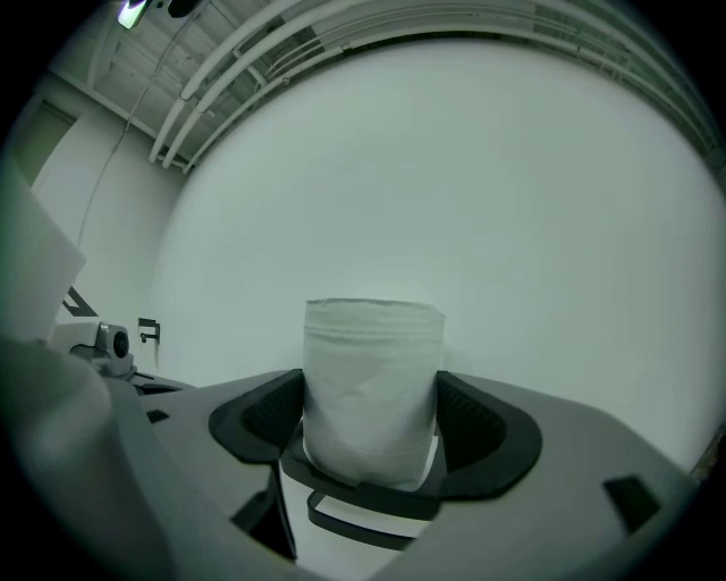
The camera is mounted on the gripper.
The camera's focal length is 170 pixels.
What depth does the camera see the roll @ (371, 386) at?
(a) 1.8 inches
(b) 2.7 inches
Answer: b
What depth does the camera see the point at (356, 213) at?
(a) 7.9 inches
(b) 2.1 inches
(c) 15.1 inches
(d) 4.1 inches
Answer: a
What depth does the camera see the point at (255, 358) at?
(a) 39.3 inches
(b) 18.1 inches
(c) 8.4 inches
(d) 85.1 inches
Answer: c
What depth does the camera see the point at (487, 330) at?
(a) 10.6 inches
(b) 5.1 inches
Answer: b
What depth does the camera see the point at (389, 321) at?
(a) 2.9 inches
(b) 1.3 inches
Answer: a
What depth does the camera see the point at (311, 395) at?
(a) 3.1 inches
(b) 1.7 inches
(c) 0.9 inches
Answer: a
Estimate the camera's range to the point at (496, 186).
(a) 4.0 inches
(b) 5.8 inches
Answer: b
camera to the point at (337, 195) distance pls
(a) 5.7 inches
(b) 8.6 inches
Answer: b
